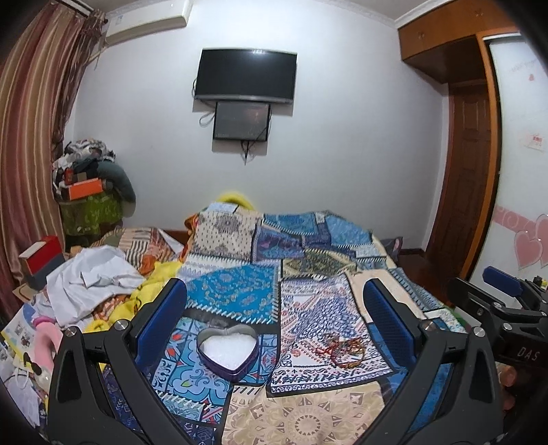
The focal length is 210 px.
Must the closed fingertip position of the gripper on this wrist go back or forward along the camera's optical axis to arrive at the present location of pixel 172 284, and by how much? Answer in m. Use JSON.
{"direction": "back", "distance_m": 0.030}

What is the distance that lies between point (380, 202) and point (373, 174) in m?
0.284

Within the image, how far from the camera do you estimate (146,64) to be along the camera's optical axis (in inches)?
45.57

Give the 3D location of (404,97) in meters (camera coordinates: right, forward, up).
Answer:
(1.234, 1.472, 1.173)

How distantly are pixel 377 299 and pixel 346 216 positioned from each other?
1.790m

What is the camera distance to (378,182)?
67.46 inches

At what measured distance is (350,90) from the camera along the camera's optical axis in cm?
143.2

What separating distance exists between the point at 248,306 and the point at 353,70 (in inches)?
74.54

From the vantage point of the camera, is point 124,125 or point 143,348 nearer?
point 143,348

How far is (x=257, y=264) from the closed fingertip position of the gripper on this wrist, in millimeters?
514

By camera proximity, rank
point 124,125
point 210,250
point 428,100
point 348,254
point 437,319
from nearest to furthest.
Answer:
point 437,319
point 210,250
point 348,254
point 124,125
point 428,100

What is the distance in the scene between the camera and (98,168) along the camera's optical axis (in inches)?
42.89

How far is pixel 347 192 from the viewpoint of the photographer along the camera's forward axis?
171.8cm

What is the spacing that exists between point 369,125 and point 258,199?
45.37 inches

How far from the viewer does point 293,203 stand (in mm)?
1702

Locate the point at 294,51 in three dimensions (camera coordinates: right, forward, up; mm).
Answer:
(154, 1283, 1363)

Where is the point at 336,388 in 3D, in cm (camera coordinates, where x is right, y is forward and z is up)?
(7.8, 19.5, -21.2)

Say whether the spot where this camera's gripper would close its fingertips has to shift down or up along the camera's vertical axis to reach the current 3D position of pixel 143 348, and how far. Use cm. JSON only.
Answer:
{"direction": "down", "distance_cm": 1.7}

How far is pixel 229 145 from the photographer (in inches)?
58.82

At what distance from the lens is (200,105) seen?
4.474 feet

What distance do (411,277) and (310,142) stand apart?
4.996ft

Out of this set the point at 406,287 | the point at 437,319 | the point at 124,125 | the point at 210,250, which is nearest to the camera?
the point at 437,319

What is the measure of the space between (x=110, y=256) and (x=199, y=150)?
102.9cm

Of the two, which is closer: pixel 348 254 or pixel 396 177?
pixel 348 254

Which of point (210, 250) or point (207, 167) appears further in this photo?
point (207, 167)

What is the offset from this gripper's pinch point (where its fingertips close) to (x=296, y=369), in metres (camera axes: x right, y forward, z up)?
(0.031, 0.109, -0.173)

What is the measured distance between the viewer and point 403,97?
147.2cm
